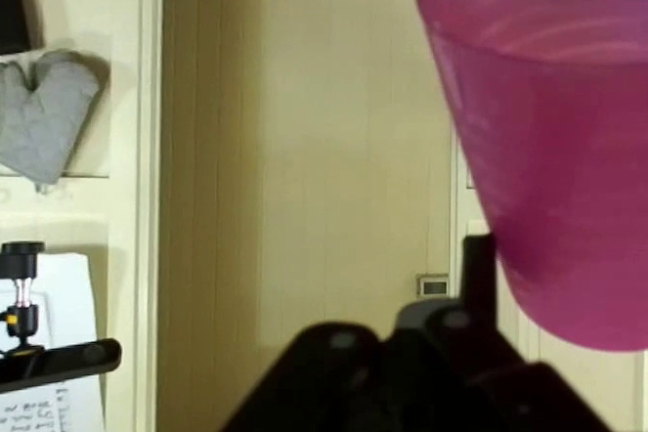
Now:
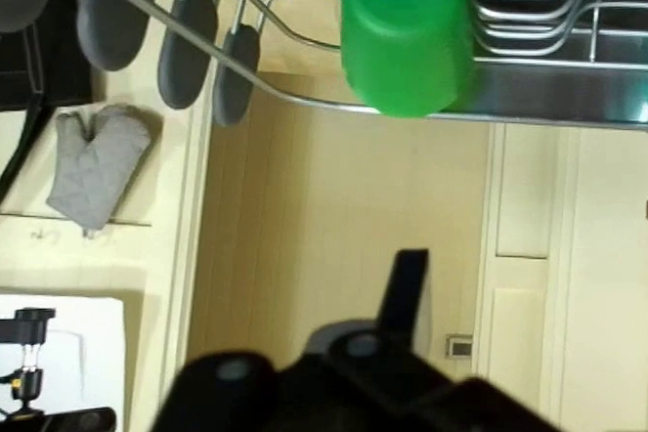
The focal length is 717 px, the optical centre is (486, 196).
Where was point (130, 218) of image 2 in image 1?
[85, 170]
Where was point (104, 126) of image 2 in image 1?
[47, 73]
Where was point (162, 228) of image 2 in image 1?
[120, 178]
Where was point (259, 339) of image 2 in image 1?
[227, 290]
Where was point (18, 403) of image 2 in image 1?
[15, 340]
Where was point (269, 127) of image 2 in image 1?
[218, 73]
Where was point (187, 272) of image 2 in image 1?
[151, 222]
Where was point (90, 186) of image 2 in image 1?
[38, 138]
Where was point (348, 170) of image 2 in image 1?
[305, 113]
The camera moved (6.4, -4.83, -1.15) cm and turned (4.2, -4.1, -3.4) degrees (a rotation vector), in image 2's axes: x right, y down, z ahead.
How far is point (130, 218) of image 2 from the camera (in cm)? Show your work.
In image 1: (85, 170)
Lens distortion: small
Corrected for the turn = (85, 170) rotated by (-4.2, 4.1, 3.4) degrees = (151, 201)
Disparity in x = 151 - 130 = 21 px
Pixels from centre = 151 - 486 = -335 px
Depth = (focal length × move right - pixels from centre × move ahead) / disparity = (717 × 6.4 - (-335) × (-1.15)) / 21 = (4588.8 - 385.25) / 21 = 4203.55 / 21 = 200.2 cm
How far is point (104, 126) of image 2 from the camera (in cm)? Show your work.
In image 1: (47, 73)
Lens distortion: small
Corrected for the turn = (47, 73) rotated by (-4.2, 4.1, 3.4) degrees = (125, 107)
Disparity in x = 125 - 104 = 21 px
Pixels from centre = 125 - 486 = -361 px
Depth = (focal length × move right - pixels from centre × move ahead) / disparity = (717 × 6.4 - (-361) × (-1.15)) / 21 = (4588.8 - 415.15) / 21 = 4173.65 / 21 = 198.7 cm
